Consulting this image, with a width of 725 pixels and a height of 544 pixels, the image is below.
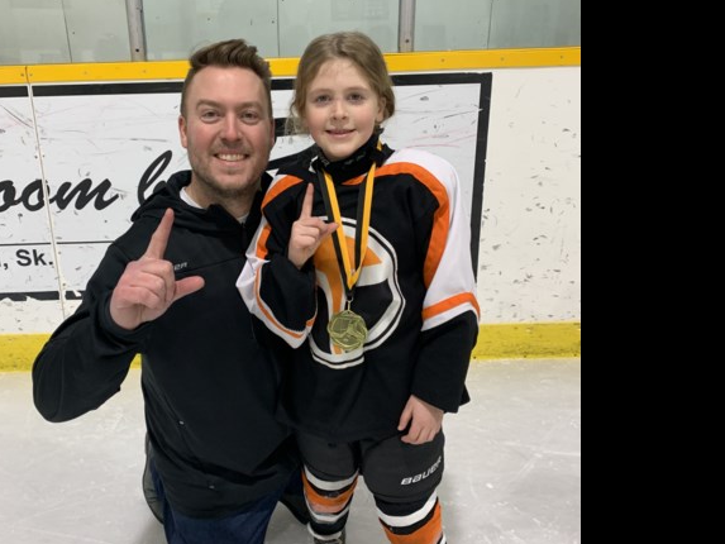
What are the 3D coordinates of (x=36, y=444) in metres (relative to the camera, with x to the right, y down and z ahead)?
(-1.14, 0.62, 1.60)

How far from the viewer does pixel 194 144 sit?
3.01 ft

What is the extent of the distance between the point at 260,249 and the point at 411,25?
58.3 inches

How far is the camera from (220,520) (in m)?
1.10

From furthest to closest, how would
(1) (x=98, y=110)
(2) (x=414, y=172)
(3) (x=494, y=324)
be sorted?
(3) (x=494, y=324), (1) (x=98, y=110), (2) (x=414, y=172)

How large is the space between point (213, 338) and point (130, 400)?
1112 mm

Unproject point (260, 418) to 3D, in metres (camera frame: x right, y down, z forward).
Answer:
(-0.22, 0.31, 1.06)

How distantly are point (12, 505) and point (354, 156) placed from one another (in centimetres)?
146

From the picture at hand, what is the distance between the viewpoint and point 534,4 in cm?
218

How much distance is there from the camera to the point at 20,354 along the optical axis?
1.96 m

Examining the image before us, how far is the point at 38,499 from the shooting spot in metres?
1.40

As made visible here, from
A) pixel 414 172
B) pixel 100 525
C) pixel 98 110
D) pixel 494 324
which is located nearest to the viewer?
pixel 414 172

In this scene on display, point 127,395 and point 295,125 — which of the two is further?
point 127,395

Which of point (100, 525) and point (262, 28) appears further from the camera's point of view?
point (262, 28)

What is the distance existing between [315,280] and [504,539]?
0.96 m

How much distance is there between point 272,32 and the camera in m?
1.97

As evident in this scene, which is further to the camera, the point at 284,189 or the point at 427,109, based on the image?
the point at 427,109

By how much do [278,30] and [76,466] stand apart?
6.02 ft

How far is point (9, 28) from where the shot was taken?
1.80 metres

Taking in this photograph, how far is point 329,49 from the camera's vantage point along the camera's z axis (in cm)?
84

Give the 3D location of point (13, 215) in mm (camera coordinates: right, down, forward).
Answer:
(-1424, -223, 1767)

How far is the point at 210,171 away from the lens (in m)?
0.92

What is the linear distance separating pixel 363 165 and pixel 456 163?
120 centimetres
